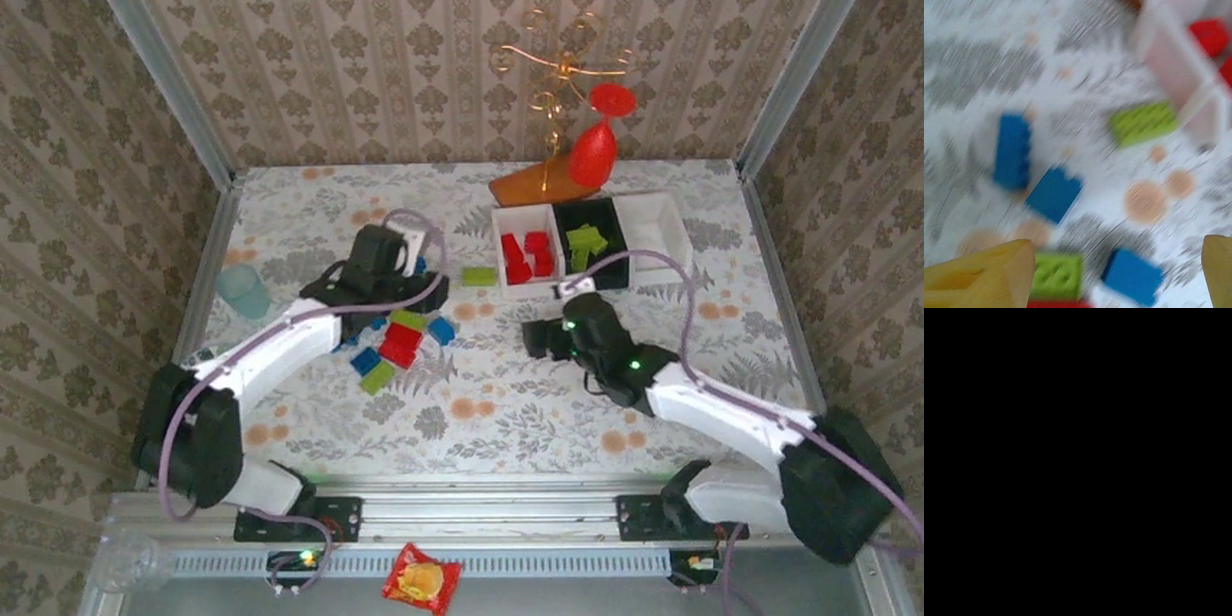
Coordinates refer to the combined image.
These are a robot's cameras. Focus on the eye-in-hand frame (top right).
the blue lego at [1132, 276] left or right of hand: right
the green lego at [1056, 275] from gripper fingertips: 0.13 m
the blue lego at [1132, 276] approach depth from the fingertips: 0.06 m
